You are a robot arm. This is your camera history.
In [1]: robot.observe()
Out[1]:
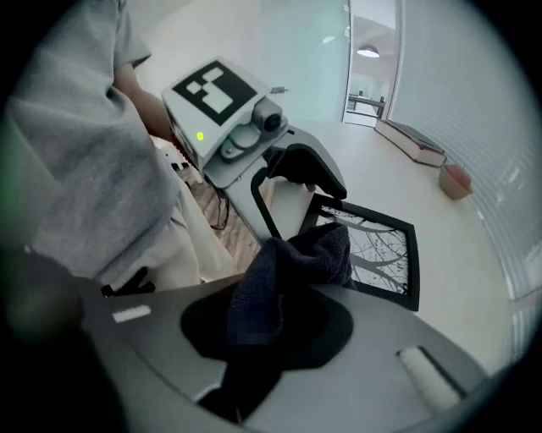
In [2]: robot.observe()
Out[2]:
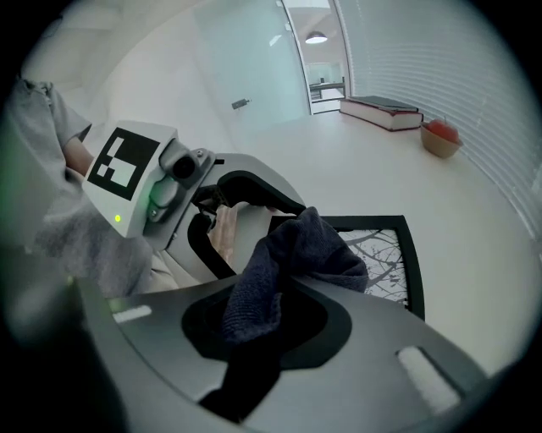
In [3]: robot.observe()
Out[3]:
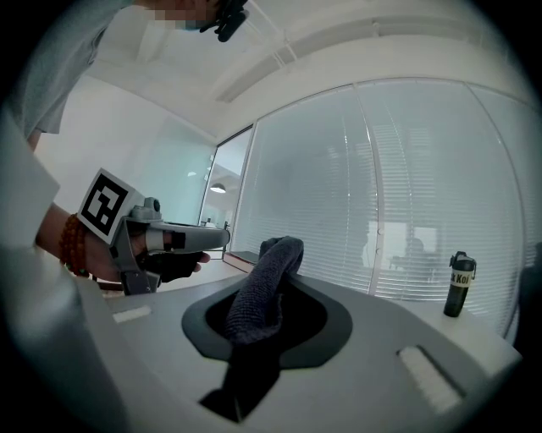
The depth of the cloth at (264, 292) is 72 mm.
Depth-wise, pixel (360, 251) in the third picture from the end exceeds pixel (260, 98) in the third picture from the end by 26 mm.
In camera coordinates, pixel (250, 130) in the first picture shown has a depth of 108 mm.
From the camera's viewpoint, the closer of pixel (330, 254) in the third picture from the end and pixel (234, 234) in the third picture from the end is pixel (330, 254) in the third picture from the end.
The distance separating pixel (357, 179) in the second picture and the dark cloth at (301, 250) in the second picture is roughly 153 mm.
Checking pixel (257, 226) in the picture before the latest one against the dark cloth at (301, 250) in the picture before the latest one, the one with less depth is the dark cloth at (301, 250) in the picture before the latest one.
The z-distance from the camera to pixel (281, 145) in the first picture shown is 133 mm.
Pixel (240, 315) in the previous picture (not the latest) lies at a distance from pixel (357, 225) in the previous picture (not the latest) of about 133 mm.
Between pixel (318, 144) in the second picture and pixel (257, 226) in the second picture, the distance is 247 mm.
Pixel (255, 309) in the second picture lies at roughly 69 mm from the camera.
